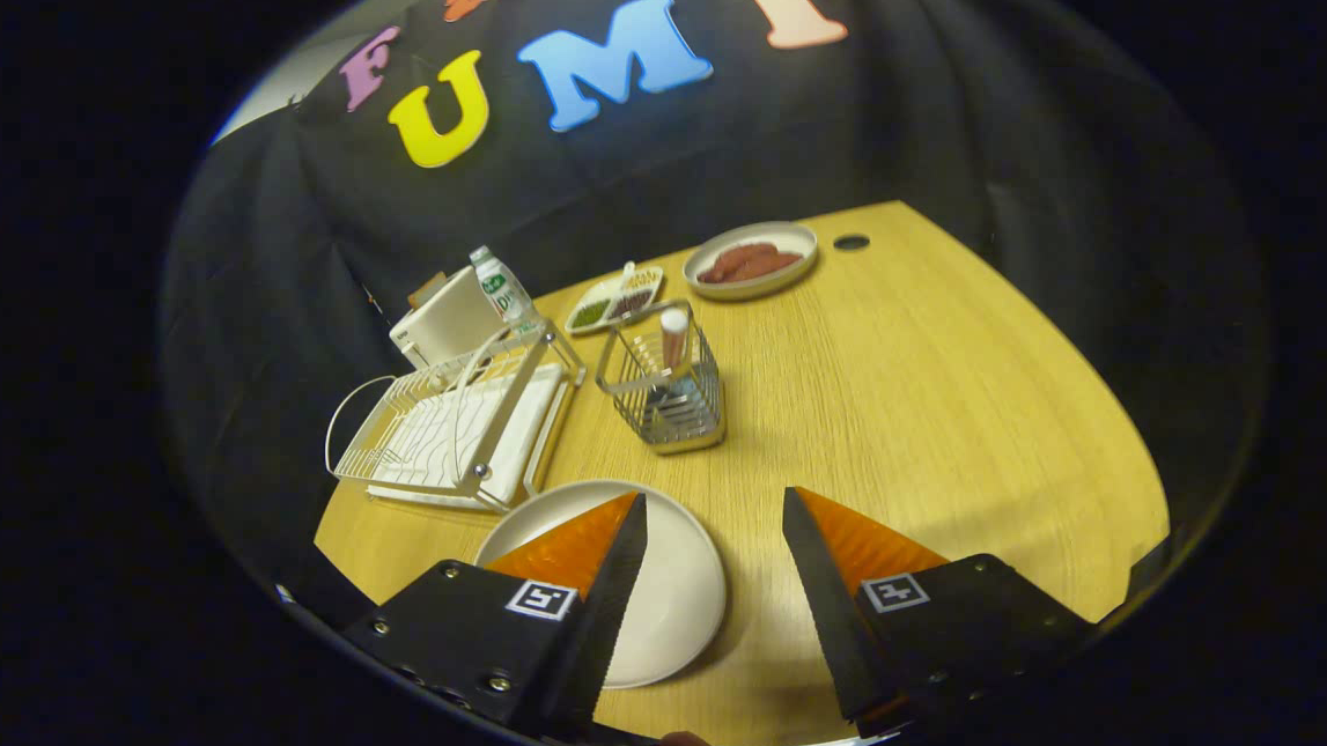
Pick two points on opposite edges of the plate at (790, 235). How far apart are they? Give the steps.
True span ≈ 18.9 cm
Edges: (684, 276), (816, 247)
Span in the image = √((816 − 684)² + (276 − 247)²) = 135 px
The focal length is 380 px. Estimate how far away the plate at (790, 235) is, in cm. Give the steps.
Depth = focal length × true span / span in the image = 380 × 18.9 / 135 = 53.2 cm
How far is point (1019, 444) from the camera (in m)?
0.191
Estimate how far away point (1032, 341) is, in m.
0.249
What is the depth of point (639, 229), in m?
0.675
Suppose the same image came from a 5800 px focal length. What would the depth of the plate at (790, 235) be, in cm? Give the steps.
Depth = focal length × true span / span in the image = 5800 × 18.9 / 135 = 812.0 cm
